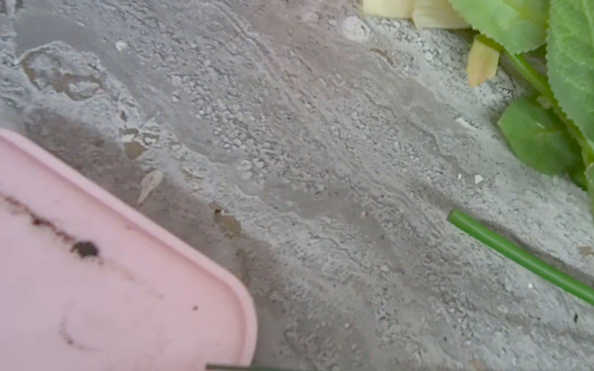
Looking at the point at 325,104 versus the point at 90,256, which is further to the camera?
the point at 325,104

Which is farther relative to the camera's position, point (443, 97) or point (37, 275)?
point (443, 97)

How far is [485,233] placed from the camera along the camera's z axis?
143mm

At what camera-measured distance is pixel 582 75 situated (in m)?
0.135

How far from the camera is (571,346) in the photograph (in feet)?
0.501

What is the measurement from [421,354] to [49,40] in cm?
14.4

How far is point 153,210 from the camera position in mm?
160

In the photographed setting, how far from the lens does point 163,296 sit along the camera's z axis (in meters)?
0.125

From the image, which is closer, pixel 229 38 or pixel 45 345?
pixel 45 345

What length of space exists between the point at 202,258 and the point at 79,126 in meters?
0.062

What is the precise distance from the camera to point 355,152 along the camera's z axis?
16.9 centimetres

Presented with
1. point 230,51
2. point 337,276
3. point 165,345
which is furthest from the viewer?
point 230,51

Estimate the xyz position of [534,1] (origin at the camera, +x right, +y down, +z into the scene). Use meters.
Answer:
(0.075, -0.056, 0.142)

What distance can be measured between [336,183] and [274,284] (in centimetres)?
3.6

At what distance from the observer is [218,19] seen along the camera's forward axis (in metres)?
0.180

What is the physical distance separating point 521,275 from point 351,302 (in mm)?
62

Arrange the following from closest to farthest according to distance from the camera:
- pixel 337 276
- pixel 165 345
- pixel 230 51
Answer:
pixel 165 345, pixel 337 276, pixel 230 51

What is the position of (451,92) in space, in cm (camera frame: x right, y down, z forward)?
(5.9, -3.3, 17.9)

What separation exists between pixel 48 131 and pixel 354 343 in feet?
0.345

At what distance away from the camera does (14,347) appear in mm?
121

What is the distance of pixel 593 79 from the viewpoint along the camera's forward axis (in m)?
0.136

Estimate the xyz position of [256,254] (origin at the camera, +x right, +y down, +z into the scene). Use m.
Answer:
(-0.010, 0.020, 0.158)

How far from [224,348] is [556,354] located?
0.110m
